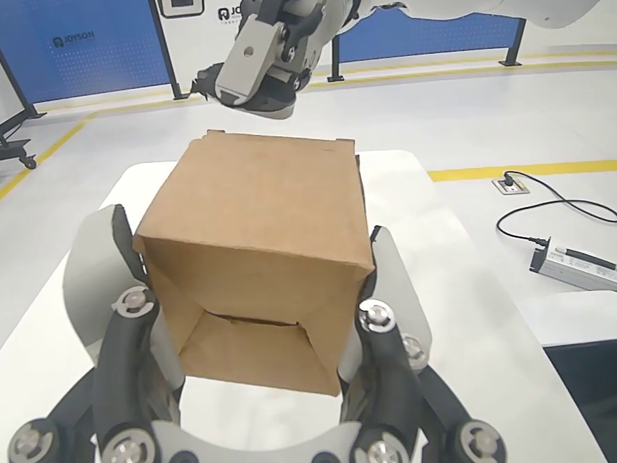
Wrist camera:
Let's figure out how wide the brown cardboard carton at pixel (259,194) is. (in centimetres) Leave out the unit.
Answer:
7.5
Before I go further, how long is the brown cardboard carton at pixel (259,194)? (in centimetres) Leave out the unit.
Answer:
10.8
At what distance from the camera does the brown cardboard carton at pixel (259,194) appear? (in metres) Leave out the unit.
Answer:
0.126
